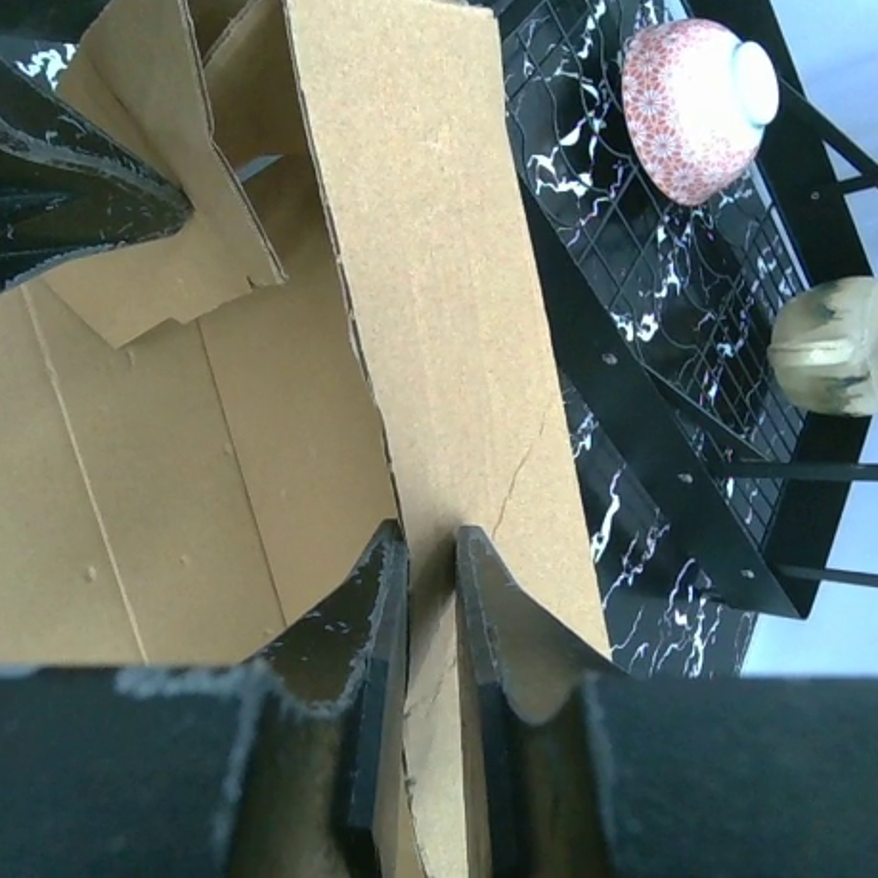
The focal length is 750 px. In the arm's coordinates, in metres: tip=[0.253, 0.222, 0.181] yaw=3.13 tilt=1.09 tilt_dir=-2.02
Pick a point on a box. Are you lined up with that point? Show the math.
Box: pixel (115, 467)
Spot straight below the gripper: (427, 524)
Gap right in the picture ≈ -0.011 m
Gap up in the picture ≈ 0.014 m
Picture right, in the arm's axes = (cos(yaw), sin(yaw)) = (cos(3.13), sin(3.13)) = (-1.000, 0.012)
Picture up, in the arm's axes = (-sin(yaw), cos(yaw)) = (-0.012, -1.000)
Move = gap right × picture right + gap up × picture up = -0.011 × (-1.000, 0.012) + 0.014 × (-0.012, -1.000) = (0.011, -0.014) m
New position = tip + move = (0.253, 0.222) + (0.011, -0.014) = (0.264, 0.208) m
Length of the move = √(0.011² + (-0.014)²) = 0.018 m
Lined up (within 0.02 m)? 0.018 < 0.02, so yes
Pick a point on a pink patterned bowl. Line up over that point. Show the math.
Pink patterned bowl: pixel (699, 85)
Spot straight below the gripper: (427, 524)
Gap right in the picture ≈ 0.294 m
Gap up in the picture ≈ 0.237 m
Picture right, in the arm's axes = (cos(yaw), sin(yaw)) = (cos(3.13), sin(3.13)) = (-1.000, 0.012)
Picture up, in the arm's axes = (-sin(yaw), cos(yaw)) = (-0.012, -1.000)
Move = gap right × picture right + gap up × picture up = 0.294 × (-1.000, 0.012) + 0.237 × (-0.012, -1.000) = (-0.297, -0.233) m
New position = tip + move = (0.253, 0.222) + (-0.297, -0.233) = (-0.044, -0.011) m
Length of the move = √((-0.297)² + (-0.233)²) = 0.377 m
Lined up already (within 0.02 m)? 0.377 ≥ 0.02, so no
